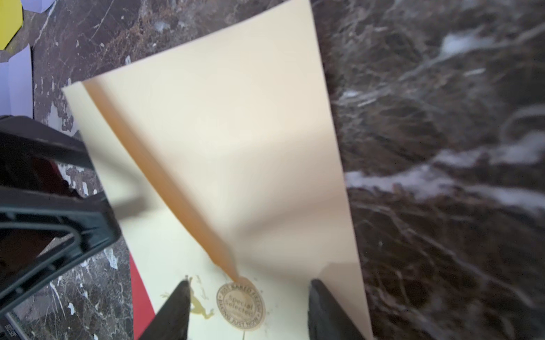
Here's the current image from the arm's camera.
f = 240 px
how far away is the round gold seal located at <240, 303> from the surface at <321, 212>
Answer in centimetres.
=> 5.8 centimeters
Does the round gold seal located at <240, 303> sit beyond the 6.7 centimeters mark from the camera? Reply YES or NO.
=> YES
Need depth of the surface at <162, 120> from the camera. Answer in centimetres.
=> 10.5 centimeters
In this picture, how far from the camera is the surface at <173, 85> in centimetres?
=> 10.5 centimeters
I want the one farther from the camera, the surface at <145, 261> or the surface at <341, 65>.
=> The surface at <145, 261>
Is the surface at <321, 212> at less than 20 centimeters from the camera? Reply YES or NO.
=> YES
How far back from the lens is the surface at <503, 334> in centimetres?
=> 7.6 centimeters
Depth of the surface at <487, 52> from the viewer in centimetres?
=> 7.4 centimeters
